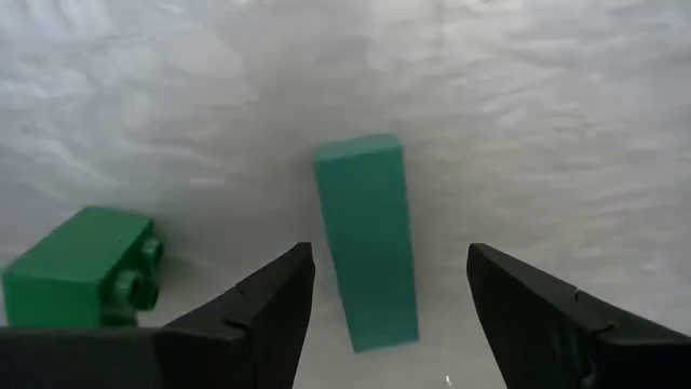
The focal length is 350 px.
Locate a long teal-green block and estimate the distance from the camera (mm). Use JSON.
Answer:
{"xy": [367, 231], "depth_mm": 111}

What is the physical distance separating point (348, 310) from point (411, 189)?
0.049m

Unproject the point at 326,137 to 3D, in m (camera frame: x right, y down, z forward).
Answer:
(-0.007, -0.020, 0.114)

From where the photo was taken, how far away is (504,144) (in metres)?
0.124

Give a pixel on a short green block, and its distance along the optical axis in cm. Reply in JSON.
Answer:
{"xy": [81, 265], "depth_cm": 8.8}

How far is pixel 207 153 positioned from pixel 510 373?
0.339ft

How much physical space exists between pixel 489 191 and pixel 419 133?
0.038m

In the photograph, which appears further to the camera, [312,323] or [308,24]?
[312,323]

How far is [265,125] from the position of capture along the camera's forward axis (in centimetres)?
11.0

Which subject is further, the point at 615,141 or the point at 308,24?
the point at 615,141

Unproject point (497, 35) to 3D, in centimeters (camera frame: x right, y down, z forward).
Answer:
(4.6, -5.0, 10.7)

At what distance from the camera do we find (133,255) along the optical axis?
4.00 inches

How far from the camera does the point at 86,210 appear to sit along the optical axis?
0.110 metres

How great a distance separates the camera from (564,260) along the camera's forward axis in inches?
6.01

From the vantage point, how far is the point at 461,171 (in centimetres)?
12.6

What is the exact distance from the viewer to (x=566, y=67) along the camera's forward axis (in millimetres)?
114

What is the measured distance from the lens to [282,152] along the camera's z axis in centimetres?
11.4

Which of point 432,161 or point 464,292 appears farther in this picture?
point 464,292
